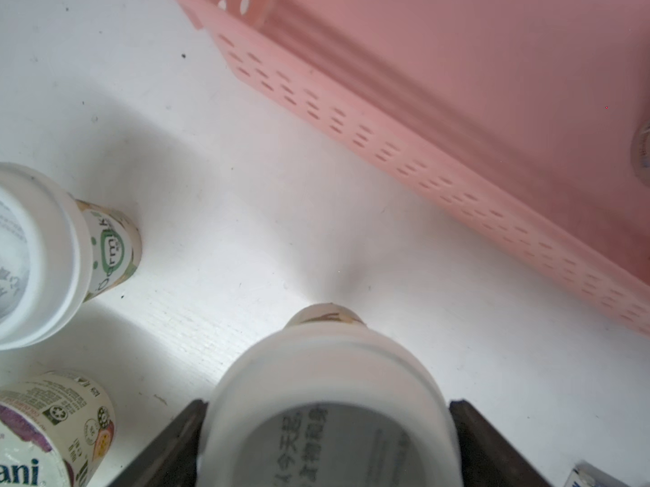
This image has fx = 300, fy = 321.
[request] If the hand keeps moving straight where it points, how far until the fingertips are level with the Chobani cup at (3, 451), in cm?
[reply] 2.3
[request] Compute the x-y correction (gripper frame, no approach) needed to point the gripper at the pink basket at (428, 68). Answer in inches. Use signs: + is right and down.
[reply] [+2.6, -3.8]
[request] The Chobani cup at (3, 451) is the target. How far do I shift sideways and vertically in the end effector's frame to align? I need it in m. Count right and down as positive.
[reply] [-0.149, +0.056]
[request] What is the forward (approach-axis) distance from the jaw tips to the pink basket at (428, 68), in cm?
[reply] 15.9
